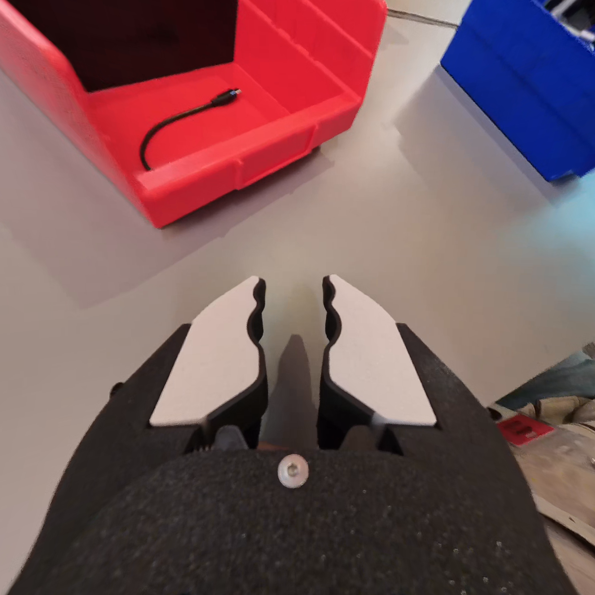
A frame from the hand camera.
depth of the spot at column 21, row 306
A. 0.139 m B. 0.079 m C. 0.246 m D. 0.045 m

A. 0.139 m

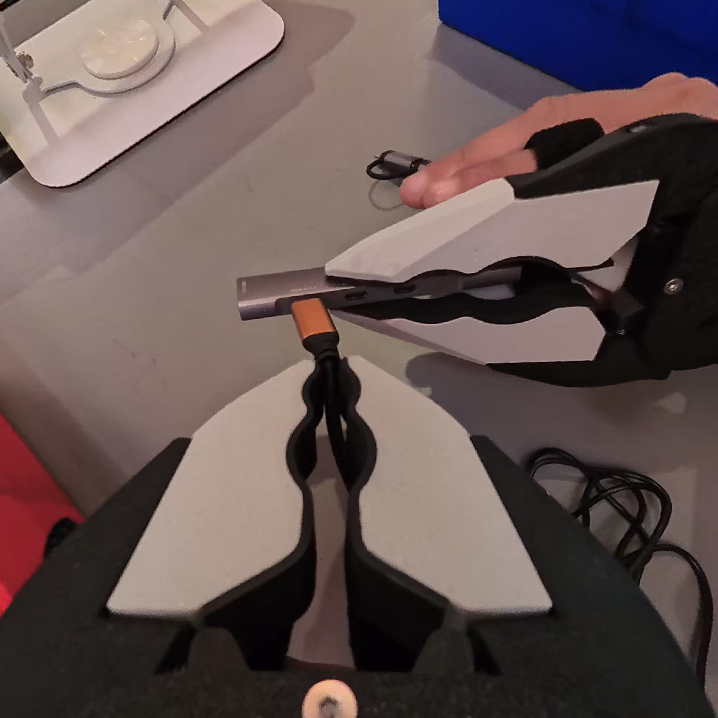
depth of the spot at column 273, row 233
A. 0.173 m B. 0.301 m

B. 0.301 m

